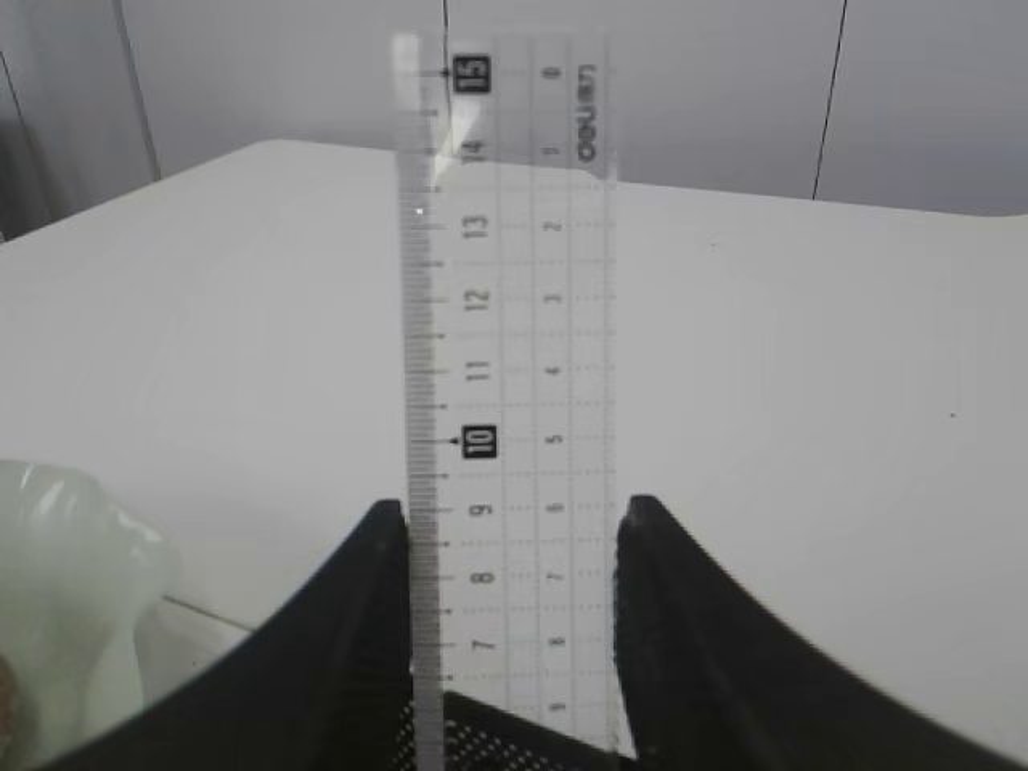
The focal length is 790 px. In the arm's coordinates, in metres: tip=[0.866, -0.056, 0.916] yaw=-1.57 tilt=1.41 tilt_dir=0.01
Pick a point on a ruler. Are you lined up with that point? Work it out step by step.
Ruler: pixel (505, 159)
Where the gripper would land if lowered vertically: (509, 519)
Gap right in the image: about 0.000 m
Gap up in the image: about 0.018 m
Image right, in the arm's axes = (cos(yaw), sin(yaw)) = (cos(-1.57), sin(-1.57)) = (0.001, -1.000)
Image up, in the arm's axes = (-sin(yaw), cos(yaw)) = (1.000, 0.001)
Move = gap right * image right + gap up * image up = 0.000 * (0.001, -1.000) + 0.018 * (1.000, 0.001) = (0.018, 0.000) m
Target = tip + move = (0.866, -0.056) + (0.018, 0.000) = (0.884, -0.056) m
Length of the move = sqrt(0.018^2 + 0.000^2) = 0.018 m
Lined up (within 0.02 m)? 0.018 < 0.02, so yes
